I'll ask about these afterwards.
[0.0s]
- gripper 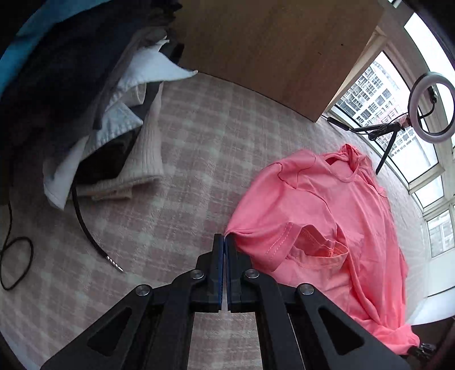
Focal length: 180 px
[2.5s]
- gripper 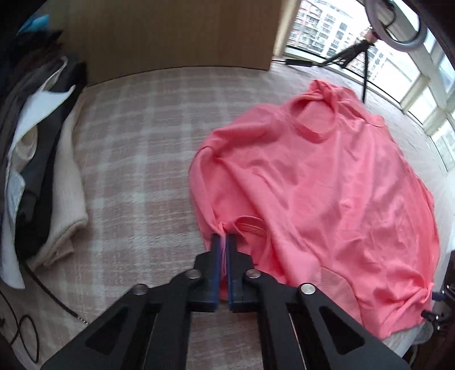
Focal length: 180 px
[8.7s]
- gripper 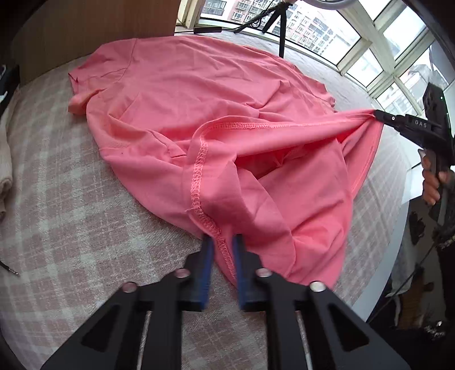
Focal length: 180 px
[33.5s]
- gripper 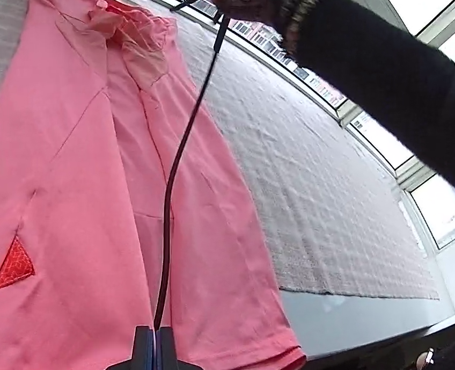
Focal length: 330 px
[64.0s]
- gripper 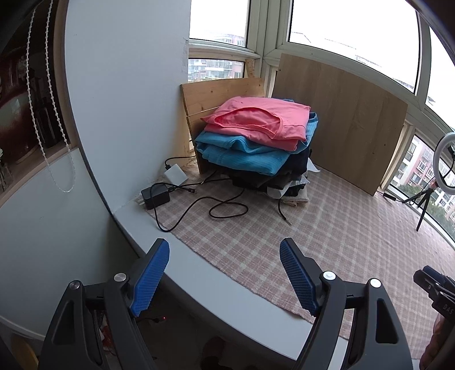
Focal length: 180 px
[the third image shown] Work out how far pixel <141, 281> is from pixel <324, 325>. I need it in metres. 0.131
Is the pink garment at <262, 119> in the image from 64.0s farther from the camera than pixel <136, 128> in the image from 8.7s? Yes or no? Yes.
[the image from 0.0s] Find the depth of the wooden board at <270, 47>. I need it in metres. 0.225
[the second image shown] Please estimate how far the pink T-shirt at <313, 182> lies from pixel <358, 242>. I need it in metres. 0.067
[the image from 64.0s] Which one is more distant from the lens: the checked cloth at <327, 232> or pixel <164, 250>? checked cloth at <327, 232>
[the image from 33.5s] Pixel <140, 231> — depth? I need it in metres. 0.223
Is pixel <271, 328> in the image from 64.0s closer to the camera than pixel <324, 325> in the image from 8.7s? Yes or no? No.
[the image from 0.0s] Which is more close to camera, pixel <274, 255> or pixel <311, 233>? pixel <274, 255>
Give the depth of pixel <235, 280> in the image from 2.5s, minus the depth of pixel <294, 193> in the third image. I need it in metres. -0.077
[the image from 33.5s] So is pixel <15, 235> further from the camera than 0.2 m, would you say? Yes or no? No.
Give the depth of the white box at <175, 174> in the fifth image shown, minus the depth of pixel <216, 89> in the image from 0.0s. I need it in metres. 0.231
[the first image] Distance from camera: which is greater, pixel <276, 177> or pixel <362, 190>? pixel <362, 190>
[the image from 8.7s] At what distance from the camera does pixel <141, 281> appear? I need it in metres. 0.117
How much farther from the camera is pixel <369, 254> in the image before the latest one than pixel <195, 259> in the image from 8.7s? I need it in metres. 0.475
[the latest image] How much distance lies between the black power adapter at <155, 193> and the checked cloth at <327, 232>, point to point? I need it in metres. 0.455
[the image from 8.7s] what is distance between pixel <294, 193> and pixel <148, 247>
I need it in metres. 0.136
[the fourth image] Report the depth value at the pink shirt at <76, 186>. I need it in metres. 0.200
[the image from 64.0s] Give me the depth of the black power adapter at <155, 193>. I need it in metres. 0.408
